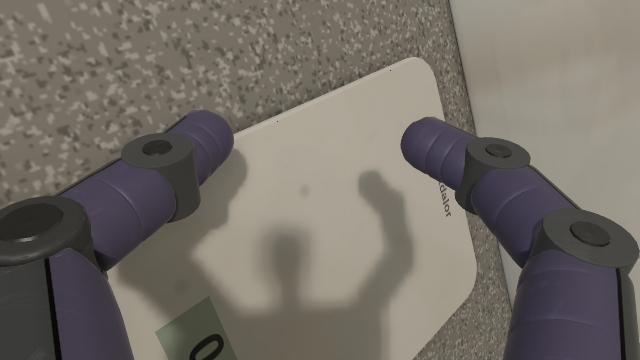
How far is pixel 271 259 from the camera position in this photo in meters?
0.199

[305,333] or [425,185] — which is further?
[425,185]

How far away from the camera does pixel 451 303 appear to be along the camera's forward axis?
296 millimetres

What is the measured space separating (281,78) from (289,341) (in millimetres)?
127

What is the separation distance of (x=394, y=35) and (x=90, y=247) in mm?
233

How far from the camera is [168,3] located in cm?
18.3

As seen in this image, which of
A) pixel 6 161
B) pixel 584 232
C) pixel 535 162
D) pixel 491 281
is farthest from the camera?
pixel 491 281

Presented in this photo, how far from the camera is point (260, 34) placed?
212 millimetres

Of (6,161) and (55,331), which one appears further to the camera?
(6,161)

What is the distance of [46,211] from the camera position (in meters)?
0.086

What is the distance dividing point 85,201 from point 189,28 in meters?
0.120

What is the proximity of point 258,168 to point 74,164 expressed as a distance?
7.0 centimetres

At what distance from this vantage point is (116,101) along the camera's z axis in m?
0.171

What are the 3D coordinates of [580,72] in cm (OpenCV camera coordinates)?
(15.8, -6.5, 26.9)

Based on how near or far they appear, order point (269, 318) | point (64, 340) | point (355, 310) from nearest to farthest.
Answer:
1. point (64, 340)
2. point (269, 318)
3. point (355, 310)

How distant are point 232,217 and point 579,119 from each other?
0.229 m

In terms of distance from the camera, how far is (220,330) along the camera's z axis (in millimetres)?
184

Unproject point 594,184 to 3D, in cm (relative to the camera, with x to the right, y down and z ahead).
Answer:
(18.0, 0.3, 29.1)

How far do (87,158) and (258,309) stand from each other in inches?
3.68

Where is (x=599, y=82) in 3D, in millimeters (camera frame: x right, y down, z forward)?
(166, -58, 264)

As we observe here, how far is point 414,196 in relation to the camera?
265 mm

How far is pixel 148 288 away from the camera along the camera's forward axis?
0.164 meters
